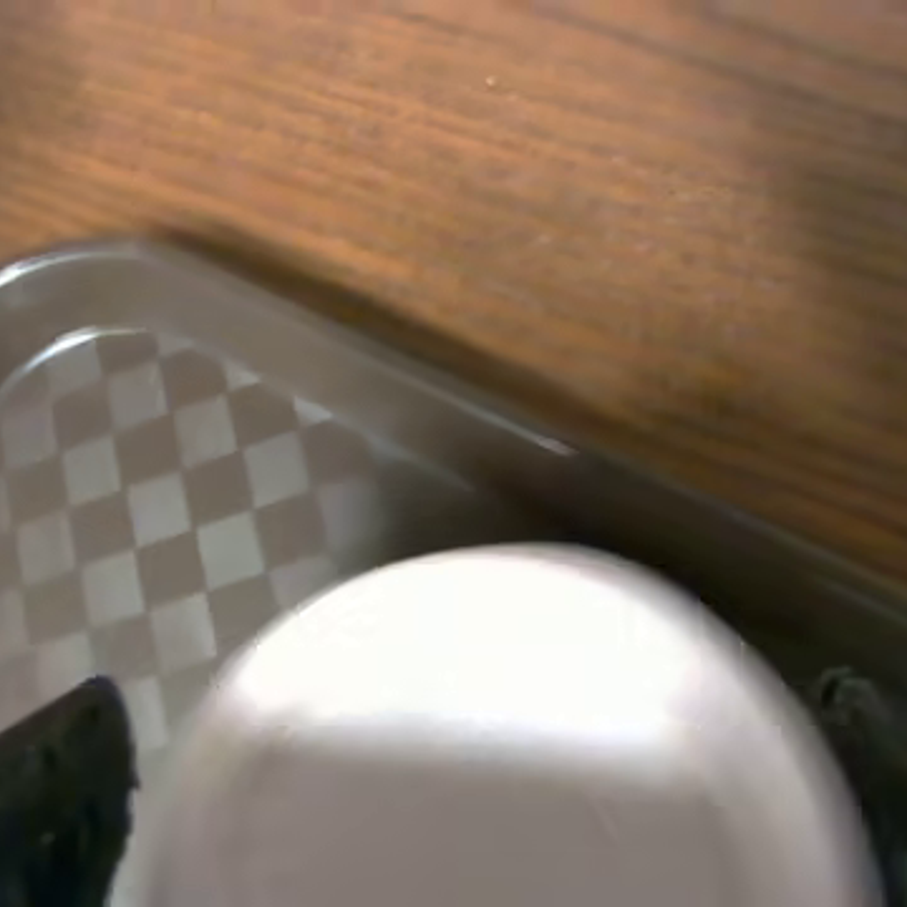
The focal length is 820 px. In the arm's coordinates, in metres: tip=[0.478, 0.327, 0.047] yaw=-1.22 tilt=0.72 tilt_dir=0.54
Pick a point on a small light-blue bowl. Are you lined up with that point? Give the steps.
Small light-blue bowl: pixel (510, 734)
Where the gripper would land if lowered vertically: (449, 750)
Offset right in the picture ≈ 0.010 m
Offset up in the picture ≈ 0.003 m
Picture right, in the arm's axes = (cos(yaw), sin(yaw)) = (cos(-1.22), sin(-1.22)) = (0.344, -0.939)
Picture up, in the arm's axes = (-sin(yaw), cos(yaw)) = (0.939, 0.344)
Move = offset right × picture right + offset up × picture up = 0.010 × (0.344, -0.939) + 0.003 × (0.939, 0.344) = (0.006, -0.008) m
New position = tip + move = (0.478, 0.327) + (0.006, -0.008) = (0.484, 0.319) m
Length of the move = √(0.006² + (-0.008)²) = 0.010 m
Lined up (within 0.02 m)? 0.010 < 0.02, so yes
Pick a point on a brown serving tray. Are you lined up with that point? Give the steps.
Brown serving tray: pixel (134, 479)
Where the gripper would land if lowered vertically: (449, 750)
Offset right in the picture ≈ -0.074 m
Offset up in the picture ≈ 0.046 m
Picture right, in the arm's axes = (cos(yaw), sin(yaw)) = (cos(-1.22), sin(-1.22)) = (0.344, -0.939)
Picture up, in the arm's axes = (-sin(yaw), cos(yaw)) = (0.939, 0.344)
Move = offset right × picture right + offset up × picture up = -0.074 × (0.344, -0.939) + 0.046 × (0.939, 0.344) = (0.018, 0.085) m
New position = tip + move = (0.478, 0.327) + (0.018, 0.085) = (0.496, 0.412) m
Length of the move = √(0.018² + 0.085²) = 0.087 m
Lined up (within 0.02 m)? 0.087 ≥ 0.02, so no
